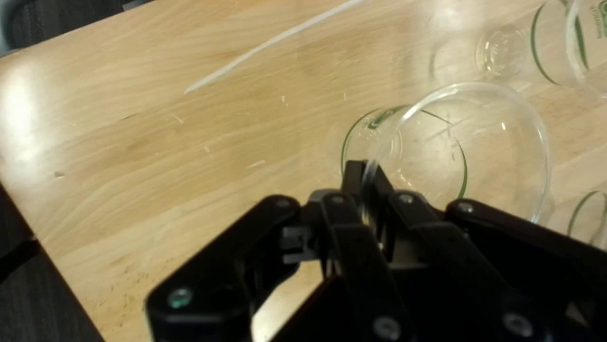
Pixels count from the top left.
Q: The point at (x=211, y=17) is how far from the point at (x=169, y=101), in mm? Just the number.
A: 85
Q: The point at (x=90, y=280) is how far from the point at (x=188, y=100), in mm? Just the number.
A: 178
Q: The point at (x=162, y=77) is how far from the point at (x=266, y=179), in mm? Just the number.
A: 129
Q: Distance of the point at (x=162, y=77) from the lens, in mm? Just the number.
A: 309
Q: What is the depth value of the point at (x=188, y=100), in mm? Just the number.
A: 313
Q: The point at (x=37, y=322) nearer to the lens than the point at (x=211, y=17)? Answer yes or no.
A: No.
